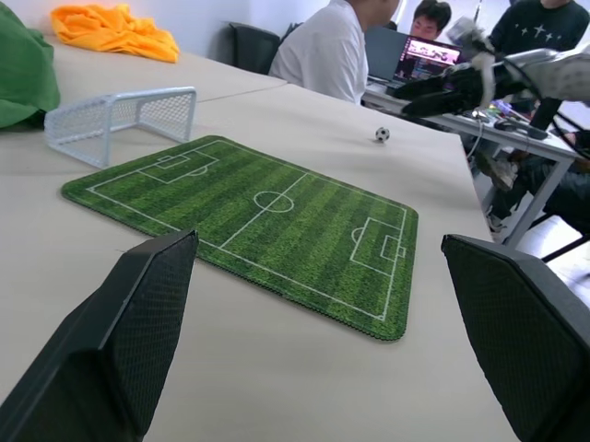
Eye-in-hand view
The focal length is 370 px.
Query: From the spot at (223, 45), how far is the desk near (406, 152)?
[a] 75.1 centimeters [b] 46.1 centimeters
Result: a
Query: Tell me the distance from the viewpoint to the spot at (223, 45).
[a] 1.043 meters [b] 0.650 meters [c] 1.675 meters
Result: a
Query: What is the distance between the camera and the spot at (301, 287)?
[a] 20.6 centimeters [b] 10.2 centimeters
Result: a
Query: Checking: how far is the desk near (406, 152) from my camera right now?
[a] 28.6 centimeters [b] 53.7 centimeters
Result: b
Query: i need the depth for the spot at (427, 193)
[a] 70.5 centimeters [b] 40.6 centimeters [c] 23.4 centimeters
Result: b
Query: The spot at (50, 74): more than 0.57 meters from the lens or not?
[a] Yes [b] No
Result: b
